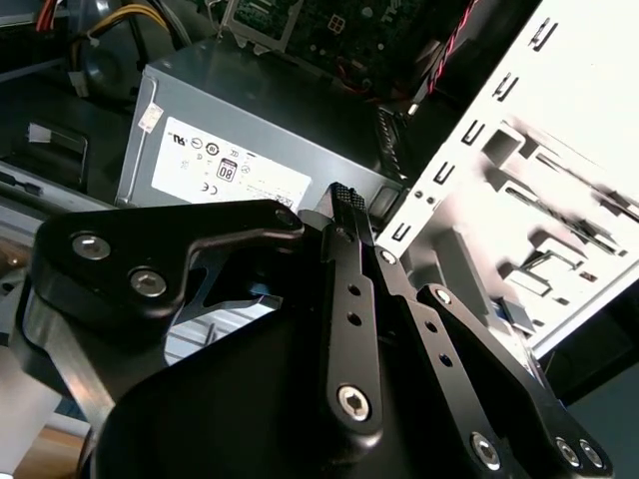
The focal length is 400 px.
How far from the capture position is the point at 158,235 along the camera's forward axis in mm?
85

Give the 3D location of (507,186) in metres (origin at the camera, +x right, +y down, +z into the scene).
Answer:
(0.167, -0.045, 0.347)

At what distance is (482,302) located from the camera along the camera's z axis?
1.008 ft

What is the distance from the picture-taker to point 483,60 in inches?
6.78

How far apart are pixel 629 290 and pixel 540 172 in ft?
4.877

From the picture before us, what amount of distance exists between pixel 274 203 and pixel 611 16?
33.7cm

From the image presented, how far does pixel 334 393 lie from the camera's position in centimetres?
6.4

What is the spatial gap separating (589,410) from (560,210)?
1.832m

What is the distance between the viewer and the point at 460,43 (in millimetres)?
169

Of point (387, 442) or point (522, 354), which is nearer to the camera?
point (387, 442)

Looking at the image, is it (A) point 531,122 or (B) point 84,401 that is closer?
(B) point 84,401

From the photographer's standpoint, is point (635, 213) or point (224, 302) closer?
point (224, 302)

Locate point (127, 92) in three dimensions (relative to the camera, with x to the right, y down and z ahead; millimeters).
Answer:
(-163, -124, 335)

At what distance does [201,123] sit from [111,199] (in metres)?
0.077

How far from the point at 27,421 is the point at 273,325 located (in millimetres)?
429

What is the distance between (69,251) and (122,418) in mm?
32

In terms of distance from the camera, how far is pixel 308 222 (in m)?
0.133

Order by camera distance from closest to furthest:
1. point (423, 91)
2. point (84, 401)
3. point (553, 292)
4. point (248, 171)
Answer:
1. point (84, 401)
2. point (423, 91)
3. point (248, 171)
4. point (553, 292)

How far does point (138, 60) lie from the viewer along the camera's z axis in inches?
12.64

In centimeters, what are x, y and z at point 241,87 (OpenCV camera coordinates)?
(-4.2, -8.2, 21.5)

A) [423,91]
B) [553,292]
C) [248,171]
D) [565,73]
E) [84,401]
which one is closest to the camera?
[84,401]

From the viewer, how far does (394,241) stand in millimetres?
211

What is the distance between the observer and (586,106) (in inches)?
13.19
